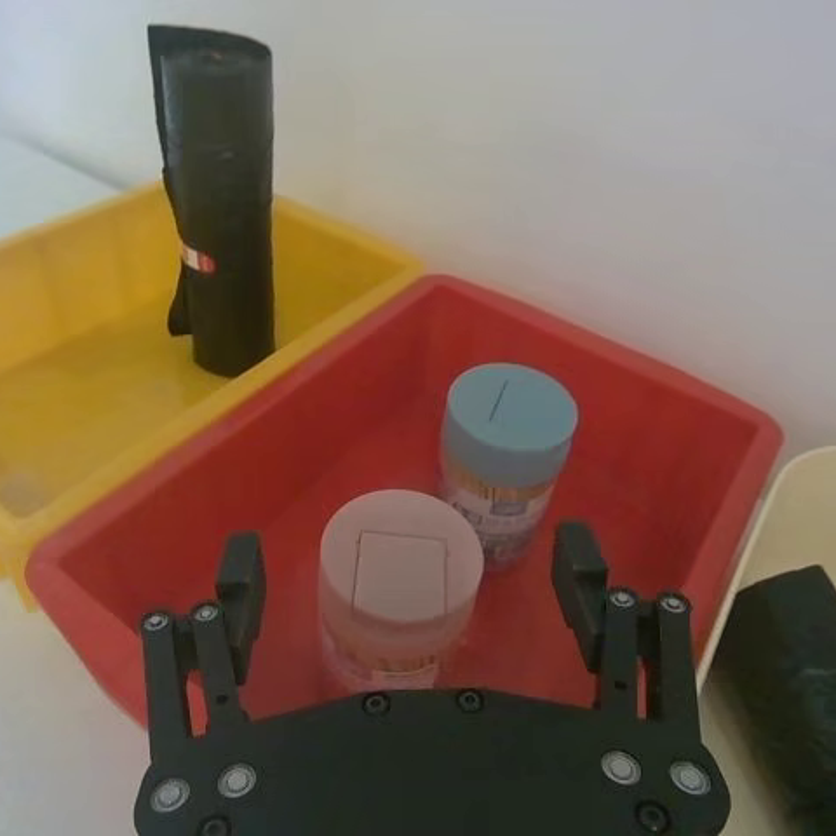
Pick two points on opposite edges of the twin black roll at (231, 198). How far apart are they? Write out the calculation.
Physical span ~ 4.4 cm
Endpoints: (172, 202), (271, 197)
Span in the image = sqrt((271 - 172)**2 + (202 - 197)**2) = 99 px
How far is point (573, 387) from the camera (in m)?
0.317
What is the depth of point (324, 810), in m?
0.098
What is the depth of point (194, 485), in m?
0.249
